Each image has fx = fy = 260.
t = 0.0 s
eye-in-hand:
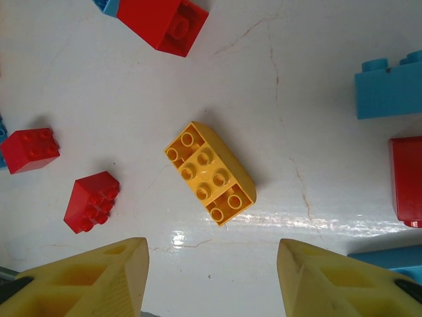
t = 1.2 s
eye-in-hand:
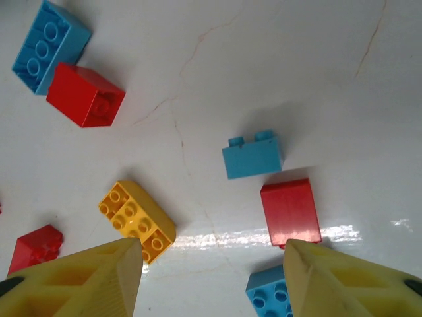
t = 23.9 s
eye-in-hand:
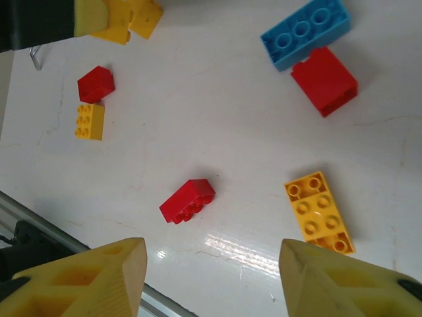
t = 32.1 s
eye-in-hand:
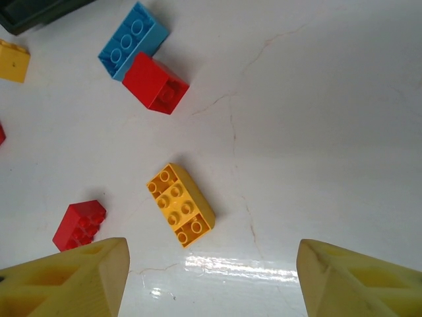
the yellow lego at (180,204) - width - 3.6 cm.
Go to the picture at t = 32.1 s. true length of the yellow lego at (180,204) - 6.1 cm.
